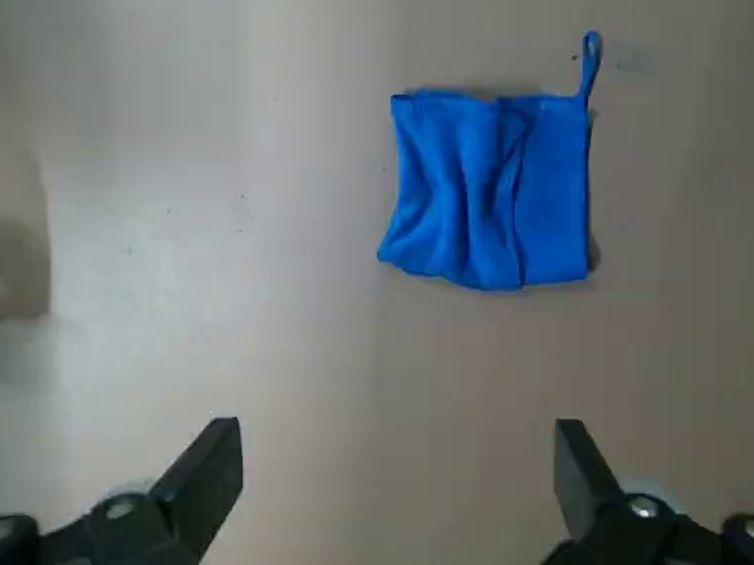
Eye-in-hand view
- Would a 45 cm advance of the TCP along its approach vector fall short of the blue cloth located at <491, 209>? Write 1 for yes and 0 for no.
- 0
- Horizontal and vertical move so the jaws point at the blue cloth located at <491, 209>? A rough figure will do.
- 5 cm to the right, then 5 cm up
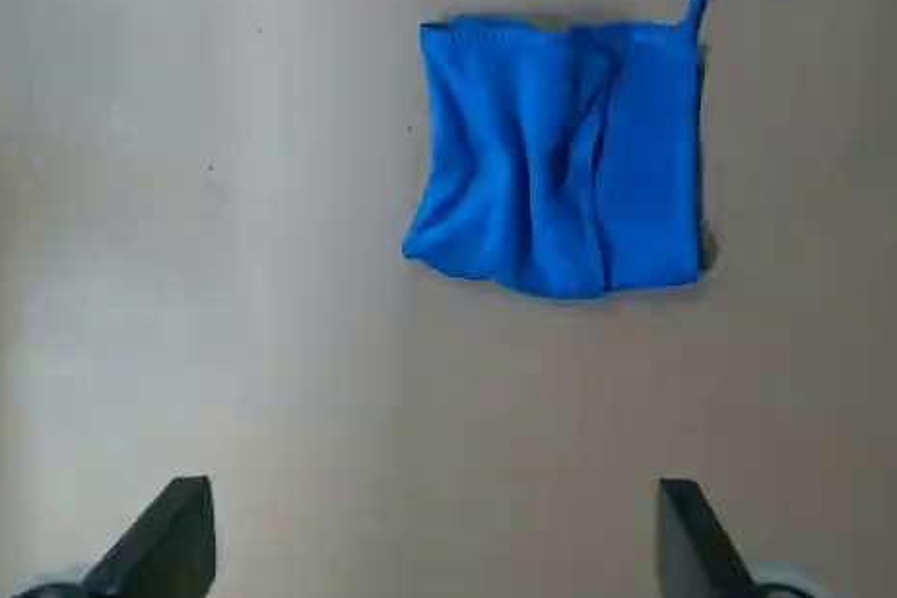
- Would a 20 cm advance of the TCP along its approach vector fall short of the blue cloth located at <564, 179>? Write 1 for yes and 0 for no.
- 1
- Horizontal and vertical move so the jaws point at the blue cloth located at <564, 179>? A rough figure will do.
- 5 cm to the right, then 5 cm up
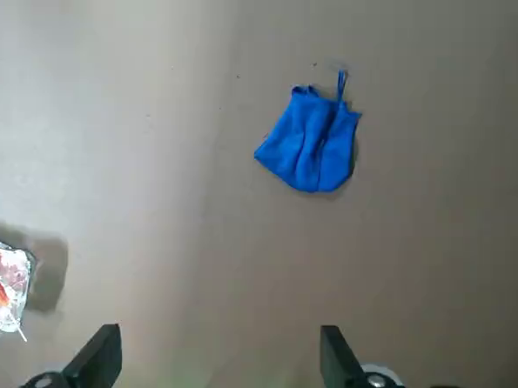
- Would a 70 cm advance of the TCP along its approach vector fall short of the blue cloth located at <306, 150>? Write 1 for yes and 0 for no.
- 0
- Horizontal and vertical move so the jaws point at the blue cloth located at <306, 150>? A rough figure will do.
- 11 cm to the right, then 11 cm up
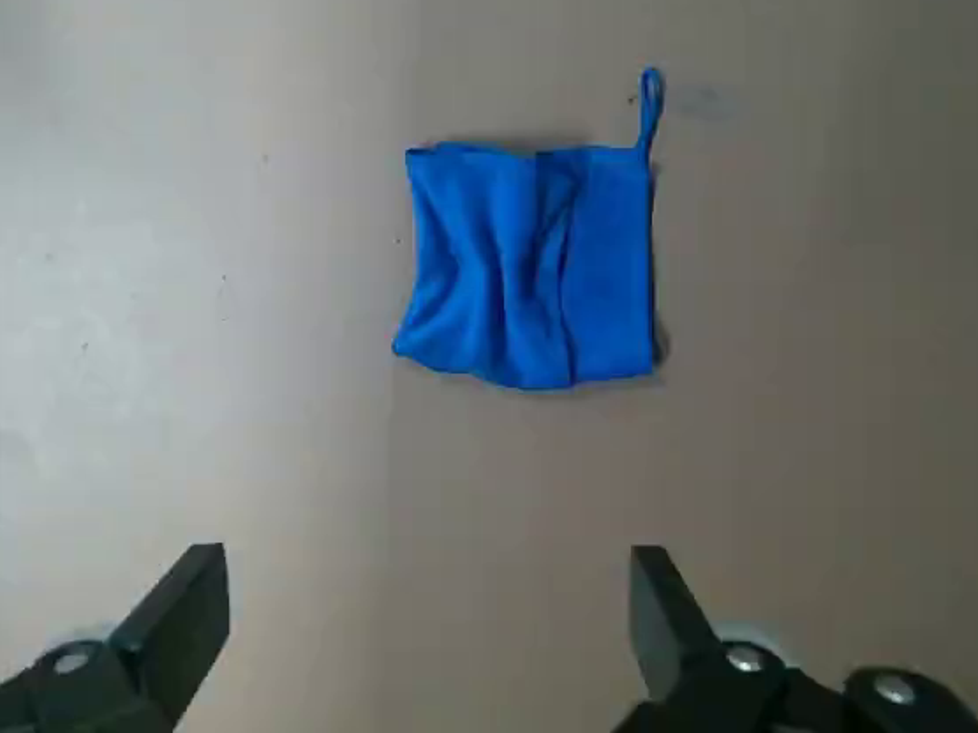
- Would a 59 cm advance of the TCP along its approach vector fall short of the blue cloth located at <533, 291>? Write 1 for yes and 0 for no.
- 0
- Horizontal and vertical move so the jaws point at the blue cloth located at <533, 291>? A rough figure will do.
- 5 cm to the right, then 4 cm up
